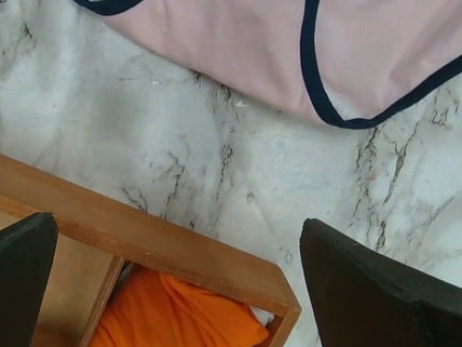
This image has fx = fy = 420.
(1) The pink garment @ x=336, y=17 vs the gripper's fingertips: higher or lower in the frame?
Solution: Higher.
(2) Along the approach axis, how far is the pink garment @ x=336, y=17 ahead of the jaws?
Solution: 11.6 cm.
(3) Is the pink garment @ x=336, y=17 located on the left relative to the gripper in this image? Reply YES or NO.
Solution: NO.
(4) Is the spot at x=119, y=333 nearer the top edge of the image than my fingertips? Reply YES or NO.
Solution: NO.
